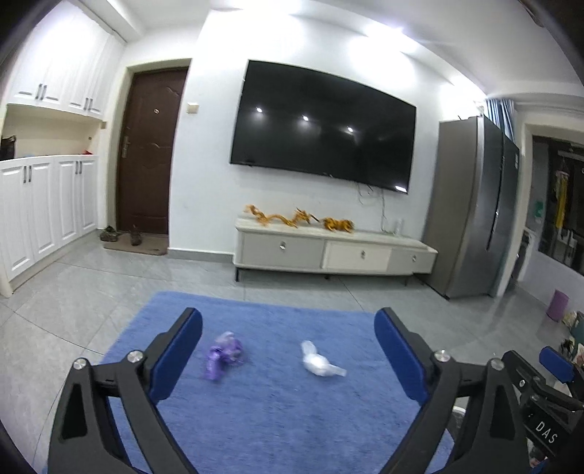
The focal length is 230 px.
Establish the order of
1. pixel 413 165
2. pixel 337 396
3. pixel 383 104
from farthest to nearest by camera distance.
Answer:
pixel 413 165
pixel 383 104
pixel 337 396

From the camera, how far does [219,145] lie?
60.35 inches

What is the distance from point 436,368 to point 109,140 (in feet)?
9.085

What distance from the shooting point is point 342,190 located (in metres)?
1.807

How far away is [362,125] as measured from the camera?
1.578 metres

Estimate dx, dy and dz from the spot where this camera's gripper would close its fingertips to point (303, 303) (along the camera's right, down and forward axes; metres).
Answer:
(0.096, 0.348, 1.312)

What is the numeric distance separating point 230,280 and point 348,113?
5.237ft

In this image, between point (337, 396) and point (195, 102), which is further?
point (195, 102)

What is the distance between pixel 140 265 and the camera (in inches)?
60.60

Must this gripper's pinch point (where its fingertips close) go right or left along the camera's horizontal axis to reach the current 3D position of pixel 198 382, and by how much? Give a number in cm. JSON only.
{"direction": "left", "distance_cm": 14.4}

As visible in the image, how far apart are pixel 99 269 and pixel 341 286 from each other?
78.67 inches

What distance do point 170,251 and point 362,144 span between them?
6.034 feet

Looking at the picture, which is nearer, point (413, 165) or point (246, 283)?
point (246, 283)

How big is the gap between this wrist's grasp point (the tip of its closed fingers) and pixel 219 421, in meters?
0.250

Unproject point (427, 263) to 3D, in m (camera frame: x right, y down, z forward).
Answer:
(1.335, 0.169, 1.863)

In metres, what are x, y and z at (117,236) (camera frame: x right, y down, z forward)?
(-1.821, -0.097, 1.867)

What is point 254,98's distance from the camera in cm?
139.3

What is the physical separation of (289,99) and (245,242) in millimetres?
1128

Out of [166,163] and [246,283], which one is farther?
[166,163]

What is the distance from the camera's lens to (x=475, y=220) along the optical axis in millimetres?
1434

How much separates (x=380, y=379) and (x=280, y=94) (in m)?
1.767

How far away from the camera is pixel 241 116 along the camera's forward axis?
142.6cm

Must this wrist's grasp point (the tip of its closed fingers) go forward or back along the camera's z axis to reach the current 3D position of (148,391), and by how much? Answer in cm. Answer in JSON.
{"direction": "back", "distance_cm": 7.5}

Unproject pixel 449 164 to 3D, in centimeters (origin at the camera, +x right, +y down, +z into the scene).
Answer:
(156.9, -79.6, 166.7)

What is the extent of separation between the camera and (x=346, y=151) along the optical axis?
1.637 meters

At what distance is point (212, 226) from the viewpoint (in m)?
1.723

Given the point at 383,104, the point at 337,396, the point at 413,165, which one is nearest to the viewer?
the point at 337,396
